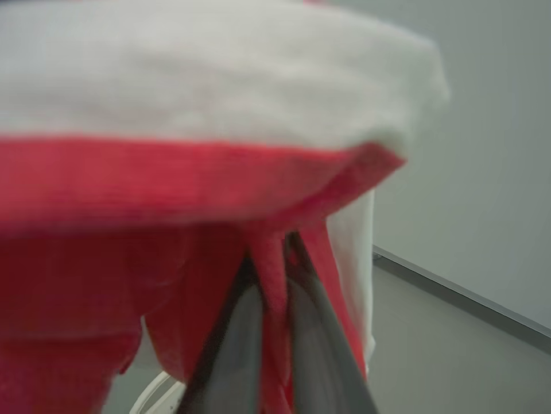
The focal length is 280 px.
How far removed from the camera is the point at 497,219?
19.74 inches

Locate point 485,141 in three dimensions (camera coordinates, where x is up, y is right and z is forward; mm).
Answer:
(108, 345, 463)

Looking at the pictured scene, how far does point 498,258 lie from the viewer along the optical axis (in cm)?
52.8

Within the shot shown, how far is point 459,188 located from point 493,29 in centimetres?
25.5

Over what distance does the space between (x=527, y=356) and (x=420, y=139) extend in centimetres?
50.1

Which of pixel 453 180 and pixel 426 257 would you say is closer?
pixel 453 180

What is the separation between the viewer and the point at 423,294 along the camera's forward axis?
2.237 feet

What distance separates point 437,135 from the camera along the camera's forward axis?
50.2cm

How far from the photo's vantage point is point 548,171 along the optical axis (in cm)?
42.8

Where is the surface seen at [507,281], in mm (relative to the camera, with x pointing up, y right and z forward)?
(-142, 441, 536)

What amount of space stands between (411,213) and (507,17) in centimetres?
35.2

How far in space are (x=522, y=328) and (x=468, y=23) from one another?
22.43 inches

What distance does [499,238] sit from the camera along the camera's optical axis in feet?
1.680

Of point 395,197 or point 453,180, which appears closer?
point 453,180

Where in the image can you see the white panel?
(157,81)

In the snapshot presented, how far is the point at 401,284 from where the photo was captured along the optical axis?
700 mm

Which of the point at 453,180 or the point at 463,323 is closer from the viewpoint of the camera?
the point at 453,180

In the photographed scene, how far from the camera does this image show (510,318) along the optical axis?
561 mm
